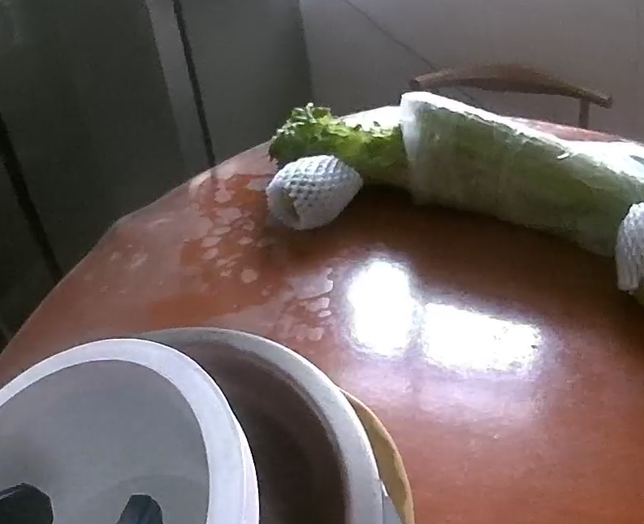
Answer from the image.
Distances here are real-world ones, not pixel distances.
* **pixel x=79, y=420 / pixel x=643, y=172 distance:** 35.6 centimetres
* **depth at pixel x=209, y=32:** 87.1 centimetres
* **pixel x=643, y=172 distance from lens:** 29.4 centimetres
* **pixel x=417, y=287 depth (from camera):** 30.5 centimetres
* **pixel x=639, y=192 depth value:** 28.0 centimetres
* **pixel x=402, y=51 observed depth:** 124.5 centimetres
